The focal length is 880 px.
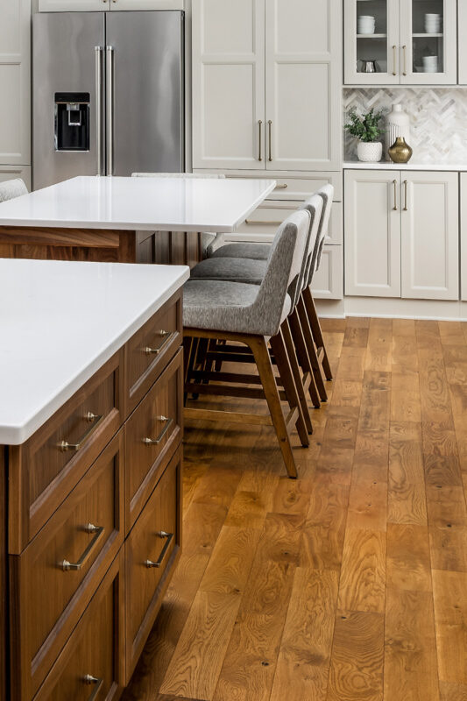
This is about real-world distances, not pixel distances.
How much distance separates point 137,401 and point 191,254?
233cm

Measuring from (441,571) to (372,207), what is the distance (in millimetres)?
3359

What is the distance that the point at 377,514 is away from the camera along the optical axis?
2.78 m

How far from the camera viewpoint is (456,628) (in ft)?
6.98

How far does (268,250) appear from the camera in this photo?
13.8 feet

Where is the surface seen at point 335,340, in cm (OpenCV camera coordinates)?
(58, -6, 503)

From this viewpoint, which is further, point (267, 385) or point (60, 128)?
point (60, 128)

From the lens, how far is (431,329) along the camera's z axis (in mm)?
5266

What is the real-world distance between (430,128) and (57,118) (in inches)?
93.5

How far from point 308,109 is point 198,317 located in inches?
105

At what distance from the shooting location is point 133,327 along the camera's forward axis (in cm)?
157

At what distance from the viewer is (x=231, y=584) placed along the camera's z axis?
2348 mm

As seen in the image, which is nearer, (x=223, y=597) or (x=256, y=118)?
(x=223, y=597)

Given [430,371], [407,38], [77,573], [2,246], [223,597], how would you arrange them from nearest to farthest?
[77,573]
[223,597]
[2,246]
[430,371]
[407,38]

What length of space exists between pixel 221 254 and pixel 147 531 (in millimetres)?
2522

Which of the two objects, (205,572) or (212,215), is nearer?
(205,572)

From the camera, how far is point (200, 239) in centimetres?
418

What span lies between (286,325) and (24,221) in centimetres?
106

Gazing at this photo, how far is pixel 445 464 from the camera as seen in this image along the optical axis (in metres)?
3.18

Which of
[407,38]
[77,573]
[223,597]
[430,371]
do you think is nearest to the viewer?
[77,573]

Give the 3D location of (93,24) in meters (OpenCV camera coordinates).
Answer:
(-0.84, -1.95, 5.28)

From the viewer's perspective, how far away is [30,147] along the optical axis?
18.2 ft

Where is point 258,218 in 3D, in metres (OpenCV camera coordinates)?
(0.15, -0.82, 5.46)
